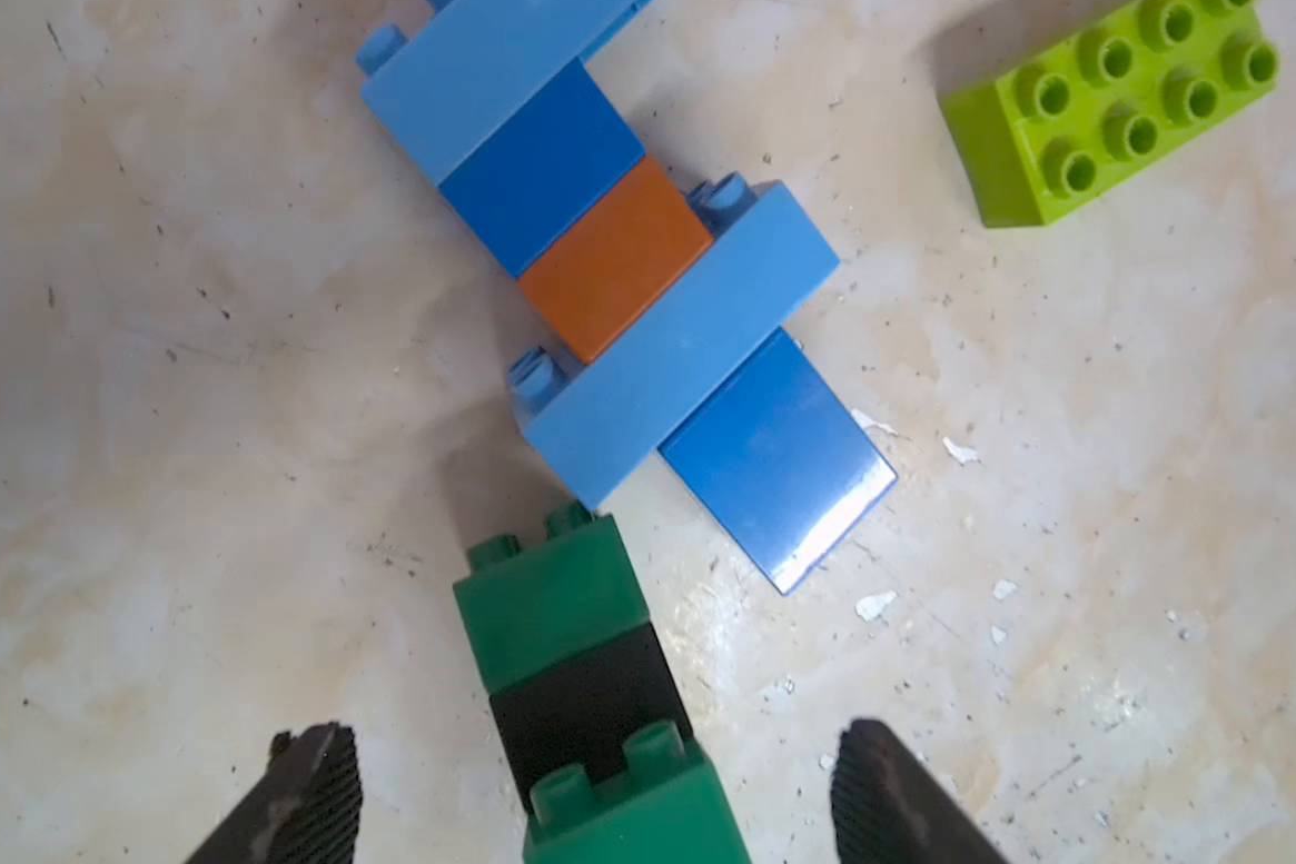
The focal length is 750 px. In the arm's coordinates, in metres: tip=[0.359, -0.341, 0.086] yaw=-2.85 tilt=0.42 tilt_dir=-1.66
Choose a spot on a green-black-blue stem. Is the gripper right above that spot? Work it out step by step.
Green-black-blue stem: at (636, 851)
Where the gripper would land: (552, 640)
Error right in the image ≈ 0.010 m
Error up in the image ≈ -0.022 m
Image right, in the arm's axes = (cos(yaw), sin(yaw)) = (cos(-2.85), sin(-2.85)) = (-0.958, -0.287)
Image up, in the arm's axes = (-sin(yaw), cos(yaw)) = (0.287, -0.958)
Move = error right × image right + error up × image up = 0.010 × (-0.958, -0.287) + (-0.022) × (0.287, -0.958) = (-0.016, 0.018) m
Target = tip + move = (0.359, -0.341) + (-0.016, 0.018) = (0.343, -0.323) m
Length of the move = √((-0.016)² + 0.018²) = 0.024 m
Lined up (within 0.02 m)? 0.024 ≥ 0.02, so no
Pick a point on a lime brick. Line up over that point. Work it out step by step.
Lime brick: at (1117, 80)
Where the gripper would land: (552, 640)
Error right in the image ≈ 0.120 m
Error up in the image ≈ 0.098 m
Image right, in the arm's axes = (cos(yaw), sin(yaw)) = (cos(-2.85), sin(-2.85)) = (-0.958, -0.287)
Image up, in the arm's axes = (-sin(yaw), cos(yaw)) = (0.287, -0.958)
Move = error right × image right + error up × image up = 0.120 × (-0.958, -0.287) + 0.098 × (0.287, -0.958) = (-0.087, -0.128) m
Target = tip + move = (0.359, -0.341) + (-0.087, -0.128) = (0.272, -0.469) m
Length of the move = √((-0.087)² + (-0.128)²) = 0.155 m
Lined up already (within 0.02 m)? 0.155 ≥ 0.02, so no
